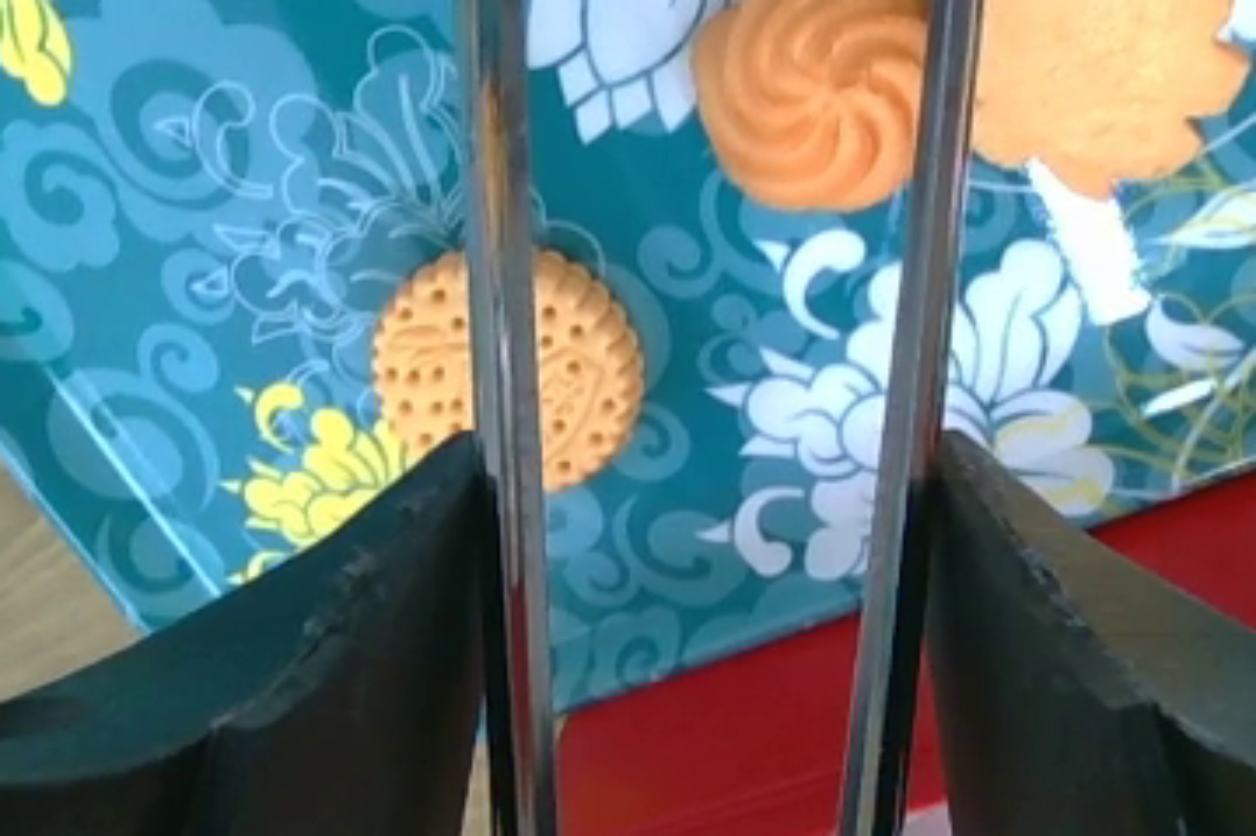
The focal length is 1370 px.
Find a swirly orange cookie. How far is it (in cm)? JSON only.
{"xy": [806, 64], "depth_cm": 20.6}
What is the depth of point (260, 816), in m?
0.07
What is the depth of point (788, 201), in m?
0.22
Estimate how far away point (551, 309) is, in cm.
23.2
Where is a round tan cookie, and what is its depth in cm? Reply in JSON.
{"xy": [589, 344], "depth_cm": 23.3}
